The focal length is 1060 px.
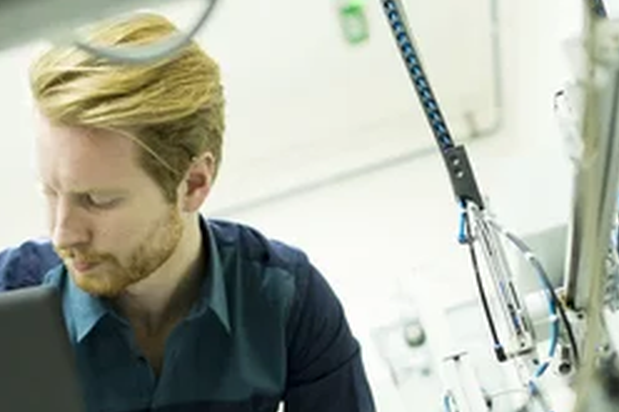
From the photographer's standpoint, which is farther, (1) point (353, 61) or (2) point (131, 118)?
(1) point (353, 61)

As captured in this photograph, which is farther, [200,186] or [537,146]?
[537,146]

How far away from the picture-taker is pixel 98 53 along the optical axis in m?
0.75

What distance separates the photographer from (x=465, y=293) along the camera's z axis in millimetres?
3572

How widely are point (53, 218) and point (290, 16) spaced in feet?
7.75

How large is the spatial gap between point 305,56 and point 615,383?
3465 mm

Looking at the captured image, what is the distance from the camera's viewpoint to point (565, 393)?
1.07 meters

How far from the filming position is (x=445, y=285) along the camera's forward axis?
11.9 feet

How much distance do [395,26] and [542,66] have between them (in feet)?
9.48

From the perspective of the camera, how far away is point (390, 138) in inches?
189

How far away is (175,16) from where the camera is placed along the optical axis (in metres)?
2.98

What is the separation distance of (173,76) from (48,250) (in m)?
0.36

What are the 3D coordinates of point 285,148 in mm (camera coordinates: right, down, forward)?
(-103, -242, 4620)

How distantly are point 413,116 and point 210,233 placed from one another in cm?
308

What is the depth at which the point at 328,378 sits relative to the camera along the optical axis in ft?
5.43

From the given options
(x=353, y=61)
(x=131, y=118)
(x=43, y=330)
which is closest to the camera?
(x=43, y=330)

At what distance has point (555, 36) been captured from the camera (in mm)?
3638

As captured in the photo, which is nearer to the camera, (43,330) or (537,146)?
(43,330)

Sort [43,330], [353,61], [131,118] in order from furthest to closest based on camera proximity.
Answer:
[353,61] → [131,118] → [43,330]

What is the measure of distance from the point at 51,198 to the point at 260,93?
274 centimetres

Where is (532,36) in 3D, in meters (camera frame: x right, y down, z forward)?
(0.83, -0.63, 4.07)

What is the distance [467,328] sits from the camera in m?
3.10

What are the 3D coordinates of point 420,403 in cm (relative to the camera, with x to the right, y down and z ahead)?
(35, 62, 331)
